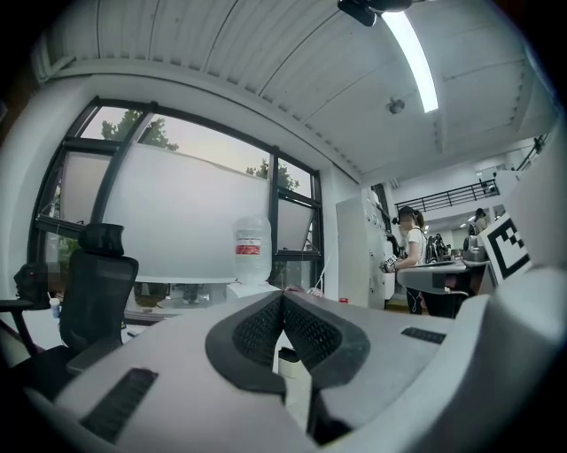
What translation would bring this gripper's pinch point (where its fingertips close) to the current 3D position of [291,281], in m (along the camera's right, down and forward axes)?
(0.125, 0.757, 1.770)

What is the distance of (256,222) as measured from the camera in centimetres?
84.1

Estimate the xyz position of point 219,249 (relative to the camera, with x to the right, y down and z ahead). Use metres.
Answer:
(-0.609, 0.215, 1.208)

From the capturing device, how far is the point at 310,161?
2.082 m

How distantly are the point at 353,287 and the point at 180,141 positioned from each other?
2.629 m

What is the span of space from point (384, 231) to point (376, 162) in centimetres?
140.5

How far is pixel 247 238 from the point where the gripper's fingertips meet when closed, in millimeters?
736

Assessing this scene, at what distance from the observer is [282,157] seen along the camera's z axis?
1871 mm

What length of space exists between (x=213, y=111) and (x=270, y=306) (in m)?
1.941

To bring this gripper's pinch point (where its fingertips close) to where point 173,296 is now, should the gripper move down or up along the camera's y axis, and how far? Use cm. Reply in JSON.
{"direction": "down", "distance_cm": 57.1}

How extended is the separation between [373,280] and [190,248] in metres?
2.052

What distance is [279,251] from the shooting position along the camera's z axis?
1543 millimetres

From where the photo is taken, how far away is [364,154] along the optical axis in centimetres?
208.9

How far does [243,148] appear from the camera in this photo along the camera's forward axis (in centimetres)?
152.9

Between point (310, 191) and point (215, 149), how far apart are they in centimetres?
154.3

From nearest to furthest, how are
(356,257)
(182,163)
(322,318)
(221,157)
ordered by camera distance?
(322,318) < (182,163) < (221,157) < (356,257)

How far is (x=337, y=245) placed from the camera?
1777 millimetres

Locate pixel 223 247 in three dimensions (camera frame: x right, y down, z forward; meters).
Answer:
(-0.574, 0.201, 1.233)

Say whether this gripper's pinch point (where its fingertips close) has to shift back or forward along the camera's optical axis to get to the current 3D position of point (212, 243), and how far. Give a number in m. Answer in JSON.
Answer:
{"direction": "forward", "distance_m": 1.064}

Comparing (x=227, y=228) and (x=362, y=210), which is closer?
(x=227, y=228)

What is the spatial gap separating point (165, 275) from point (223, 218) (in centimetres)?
75.8

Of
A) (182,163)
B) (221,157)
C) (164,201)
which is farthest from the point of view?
(221,157)

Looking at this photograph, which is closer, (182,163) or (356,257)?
(182,163)

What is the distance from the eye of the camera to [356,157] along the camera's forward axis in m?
2.206

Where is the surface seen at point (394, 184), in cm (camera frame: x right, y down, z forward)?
(616.0, -233.7, 595.7)

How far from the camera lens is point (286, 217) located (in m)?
1.819

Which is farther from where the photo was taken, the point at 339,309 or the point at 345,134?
the point at 345,134
